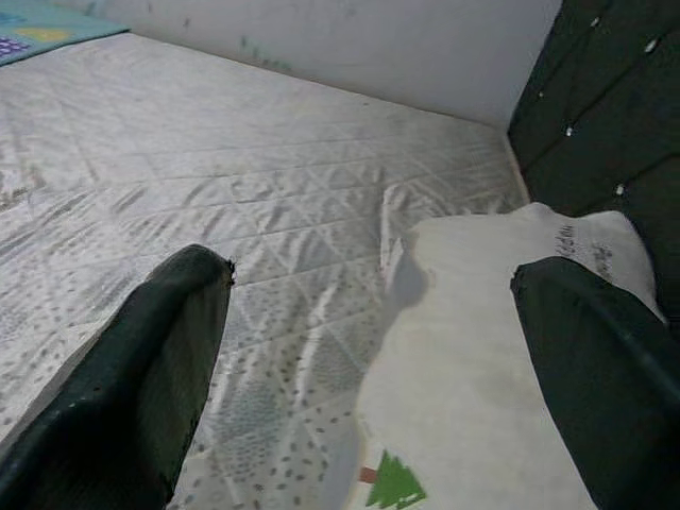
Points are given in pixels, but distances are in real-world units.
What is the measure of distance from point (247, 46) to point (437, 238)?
1037 millimetres

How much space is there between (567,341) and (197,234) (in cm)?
63.3

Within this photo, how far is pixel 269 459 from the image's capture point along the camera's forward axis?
426mm

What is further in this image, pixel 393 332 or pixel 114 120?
pixel 114 120

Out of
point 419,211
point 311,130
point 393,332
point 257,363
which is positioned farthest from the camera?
point 311,130

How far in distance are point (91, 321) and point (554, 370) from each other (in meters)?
0.536

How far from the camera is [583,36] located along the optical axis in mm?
879

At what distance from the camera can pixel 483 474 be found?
298 mm

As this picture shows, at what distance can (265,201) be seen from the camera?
0.761 m

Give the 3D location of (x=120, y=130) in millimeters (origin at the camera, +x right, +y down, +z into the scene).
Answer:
(-440, -244, 859)

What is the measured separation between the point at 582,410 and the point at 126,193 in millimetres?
746

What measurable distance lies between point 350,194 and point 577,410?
30.13 inches

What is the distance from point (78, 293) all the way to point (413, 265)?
0.414 m

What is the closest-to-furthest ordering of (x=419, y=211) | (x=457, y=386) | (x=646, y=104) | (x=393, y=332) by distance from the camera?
(x=457, y=386) < (x=393, y=332) < (x=646, y=104) < (x=419, y=211)

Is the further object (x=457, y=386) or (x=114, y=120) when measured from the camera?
(x=114, y=120)

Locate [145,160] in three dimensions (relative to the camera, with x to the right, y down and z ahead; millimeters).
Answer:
(-358, -166, 785)

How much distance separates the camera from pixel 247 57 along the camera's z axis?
132.3 centimetres

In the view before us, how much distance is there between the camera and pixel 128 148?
81.0 centimetres

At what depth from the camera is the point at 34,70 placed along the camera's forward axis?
39.31 inches

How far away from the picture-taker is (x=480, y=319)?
1.332 ft

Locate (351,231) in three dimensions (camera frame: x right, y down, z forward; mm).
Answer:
(17, -36, 745)

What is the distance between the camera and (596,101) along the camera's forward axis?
755 millimetres

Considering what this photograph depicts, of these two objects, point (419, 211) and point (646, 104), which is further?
point (419, 211)
